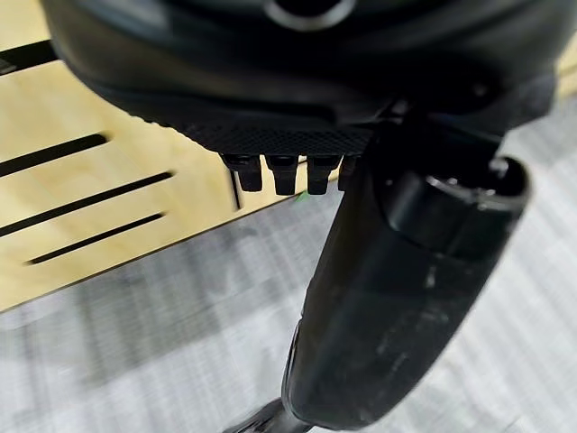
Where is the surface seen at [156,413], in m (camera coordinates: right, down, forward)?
(-0.273, 0.347, 0.510)

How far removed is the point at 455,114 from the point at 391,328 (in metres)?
0.047

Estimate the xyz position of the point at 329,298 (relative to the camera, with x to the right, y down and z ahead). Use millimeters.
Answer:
(7, 18, 69)

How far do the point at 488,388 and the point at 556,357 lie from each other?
0.230 meters

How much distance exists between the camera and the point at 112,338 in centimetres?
55.2

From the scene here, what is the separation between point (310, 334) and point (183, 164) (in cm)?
36.4

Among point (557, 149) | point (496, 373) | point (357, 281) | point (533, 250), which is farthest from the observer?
point (557, 149)

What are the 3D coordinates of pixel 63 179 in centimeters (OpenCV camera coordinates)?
(-27.1, -5.4, 30.9)

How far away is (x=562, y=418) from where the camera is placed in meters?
0.609

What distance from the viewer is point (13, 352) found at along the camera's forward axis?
51.6 centimetres

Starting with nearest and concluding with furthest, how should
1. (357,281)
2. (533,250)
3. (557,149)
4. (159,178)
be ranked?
(357,281) < (159,178) < (533,250) < (557,149)

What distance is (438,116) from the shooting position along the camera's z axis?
0.052 meters

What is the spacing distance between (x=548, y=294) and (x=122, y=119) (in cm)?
103.2

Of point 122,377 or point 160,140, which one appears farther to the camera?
point 122,377

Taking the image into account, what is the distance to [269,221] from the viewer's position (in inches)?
27.94

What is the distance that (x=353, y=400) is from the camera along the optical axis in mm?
82

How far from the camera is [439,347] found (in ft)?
0.214

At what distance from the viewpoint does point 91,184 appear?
0.333m

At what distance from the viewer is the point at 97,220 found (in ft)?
1.286

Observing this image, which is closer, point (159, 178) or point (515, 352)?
point (159, 178)

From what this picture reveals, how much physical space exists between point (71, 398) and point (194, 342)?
229 mm

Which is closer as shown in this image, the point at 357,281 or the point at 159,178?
the point at 357,281

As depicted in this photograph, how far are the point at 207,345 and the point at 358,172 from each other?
60.6 centimetres
